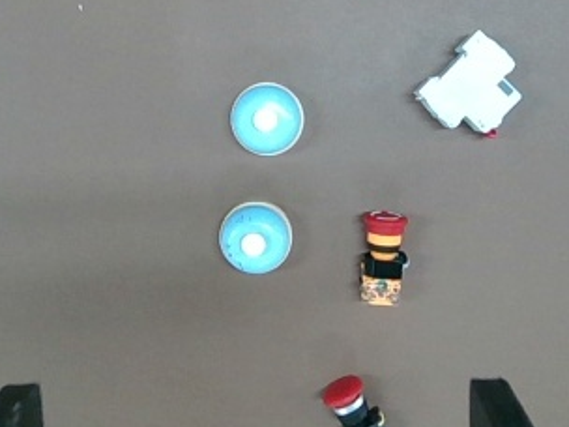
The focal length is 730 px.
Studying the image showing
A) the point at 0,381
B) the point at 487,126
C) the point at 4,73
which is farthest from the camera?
the point at 0,381

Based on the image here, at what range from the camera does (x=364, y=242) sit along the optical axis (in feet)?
2.13

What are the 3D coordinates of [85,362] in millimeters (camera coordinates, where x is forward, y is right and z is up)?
(678, -180, -133)

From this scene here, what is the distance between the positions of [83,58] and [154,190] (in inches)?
5.21

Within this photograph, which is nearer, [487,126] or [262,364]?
[487,126]

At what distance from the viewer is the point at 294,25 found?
2.042 feet

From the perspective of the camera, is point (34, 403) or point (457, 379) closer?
point (34, 403)

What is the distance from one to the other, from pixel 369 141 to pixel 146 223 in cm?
21.1

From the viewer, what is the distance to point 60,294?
66.9 cm

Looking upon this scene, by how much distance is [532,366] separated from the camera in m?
0.66

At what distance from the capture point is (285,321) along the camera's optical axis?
664 mm

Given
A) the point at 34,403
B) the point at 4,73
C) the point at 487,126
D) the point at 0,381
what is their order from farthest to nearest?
1. the point at 0,381
2. the point at 4,73
3. the point at 487,126
4. the point at 34,403

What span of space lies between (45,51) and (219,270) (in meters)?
0.25

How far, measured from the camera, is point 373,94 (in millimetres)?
629

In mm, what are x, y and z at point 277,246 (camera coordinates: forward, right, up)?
(623, -5, -26)

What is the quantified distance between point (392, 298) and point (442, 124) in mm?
157

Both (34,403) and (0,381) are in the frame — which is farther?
(0,381)

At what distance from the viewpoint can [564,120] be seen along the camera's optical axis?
624mm

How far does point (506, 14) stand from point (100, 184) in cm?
38.9

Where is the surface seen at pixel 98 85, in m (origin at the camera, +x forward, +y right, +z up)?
(0.639, -0.165, 0.114)

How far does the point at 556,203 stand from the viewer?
2.084 feet

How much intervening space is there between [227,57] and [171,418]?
0.33 meters

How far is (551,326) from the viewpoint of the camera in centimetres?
65.3
